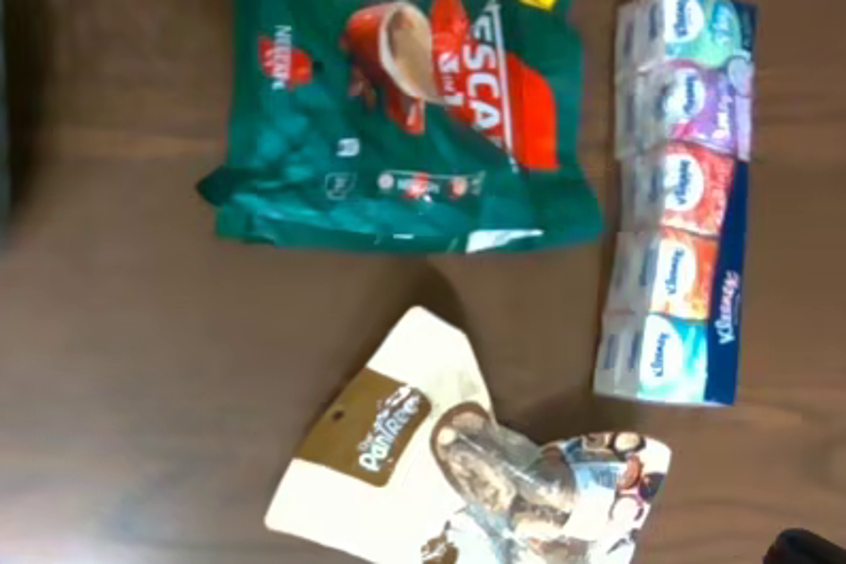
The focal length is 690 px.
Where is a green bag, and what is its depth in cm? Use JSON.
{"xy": [404, 122], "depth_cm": 36.2}
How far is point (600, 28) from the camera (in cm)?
48.1
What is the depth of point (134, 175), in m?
0.408
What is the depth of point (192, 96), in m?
0.417
